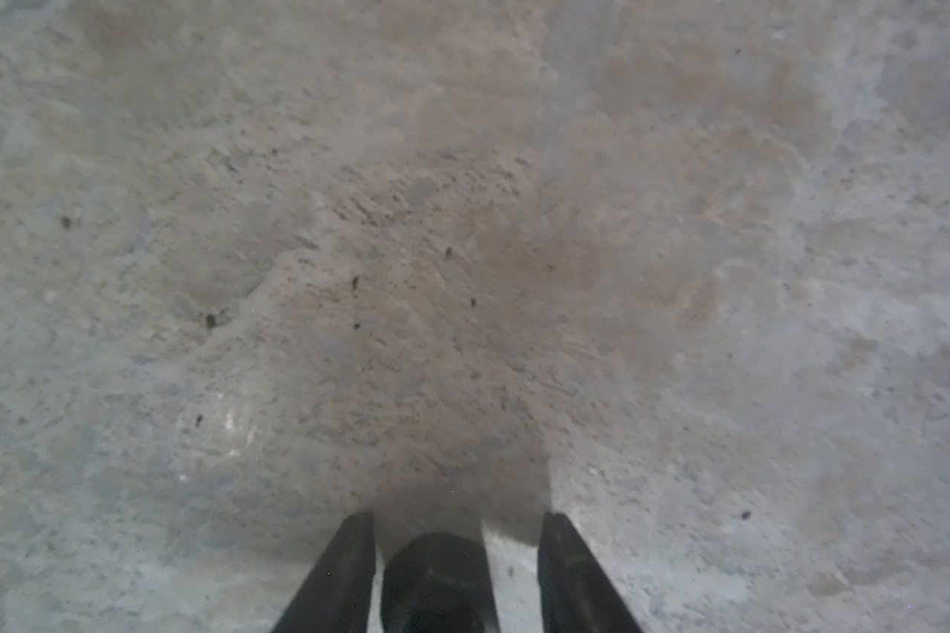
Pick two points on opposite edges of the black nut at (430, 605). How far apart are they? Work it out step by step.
Real size ≈ 2.0 cm
Opposite edges: (381, 614), (492, 594)
Apparent size = √((492 − 381)² + (614 − 594)²) = 113 px
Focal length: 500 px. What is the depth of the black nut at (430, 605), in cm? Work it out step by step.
Distance from the camera = focal length × real size / apparent size = 500 × 2.0 / 113 = 8.8 cm
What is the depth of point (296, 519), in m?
0.09
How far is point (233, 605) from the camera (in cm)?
9.7
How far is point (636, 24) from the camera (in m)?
0.08
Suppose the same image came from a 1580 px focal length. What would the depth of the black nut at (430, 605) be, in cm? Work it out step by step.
Distance from the camera = focal length × real size / apparent size = 1580 × 2.0 / 113 = 28.0 cm
